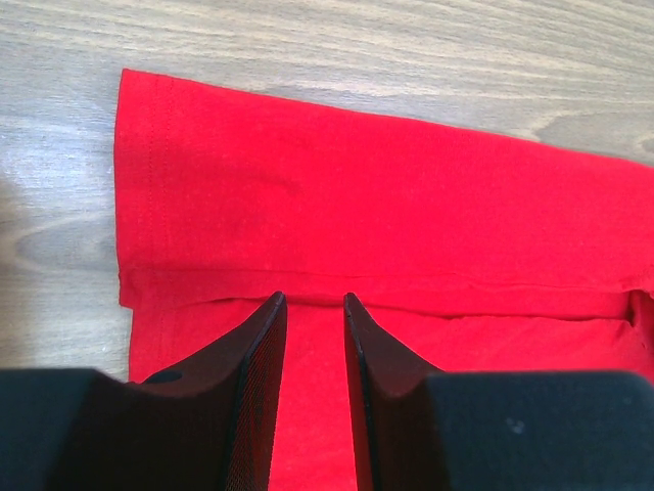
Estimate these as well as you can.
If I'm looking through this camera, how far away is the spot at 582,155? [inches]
11
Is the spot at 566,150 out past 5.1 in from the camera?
yes
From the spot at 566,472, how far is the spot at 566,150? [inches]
12
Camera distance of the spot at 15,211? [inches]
7
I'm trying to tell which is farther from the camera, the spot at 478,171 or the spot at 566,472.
spot at 478,171
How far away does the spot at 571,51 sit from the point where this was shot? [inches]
10
